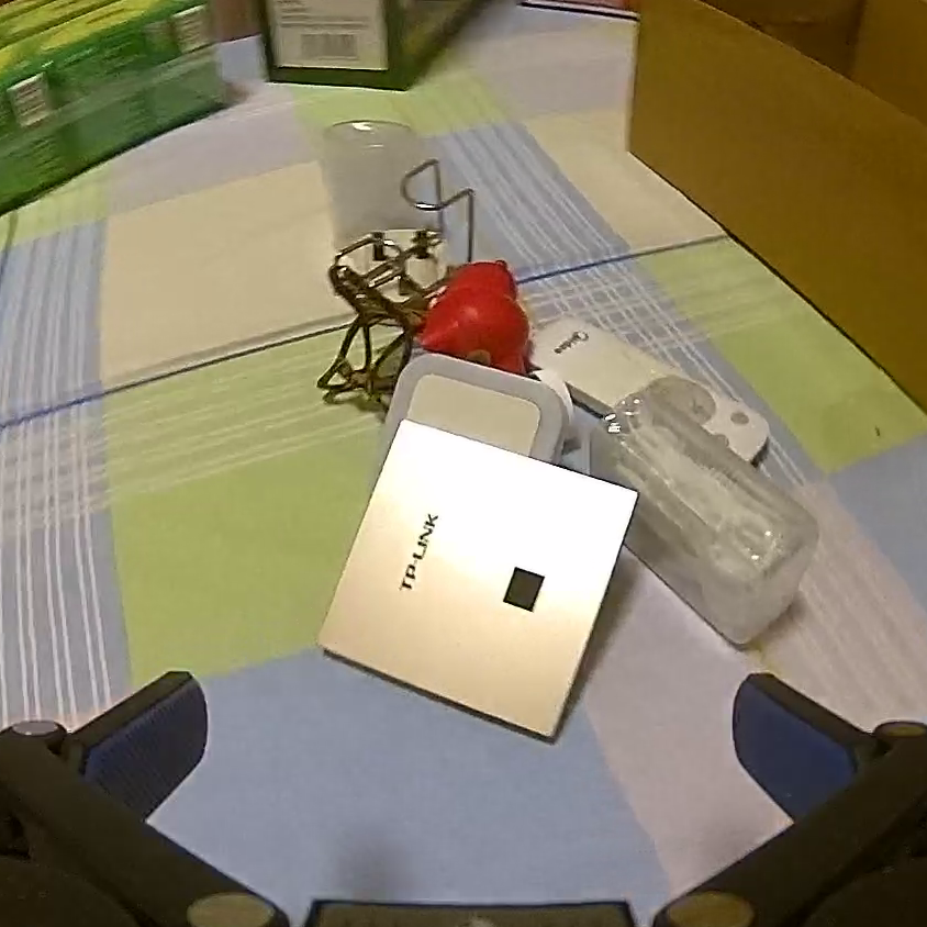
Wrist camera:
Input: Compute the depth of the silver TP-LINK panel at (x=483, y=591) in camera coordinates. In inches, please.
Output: 10.8 inches
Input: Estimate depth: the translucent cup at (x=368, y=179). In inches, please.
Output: 16.0 inches
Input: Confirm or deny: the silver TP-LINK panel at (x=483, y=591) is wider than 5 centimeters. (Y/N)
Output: Y
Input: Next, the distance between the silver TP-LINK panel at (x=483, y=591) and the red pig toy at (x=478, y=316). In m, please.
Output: 0.132 meters
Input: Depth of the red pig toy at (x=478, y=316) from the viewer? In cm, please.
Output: 35.1 centimeters
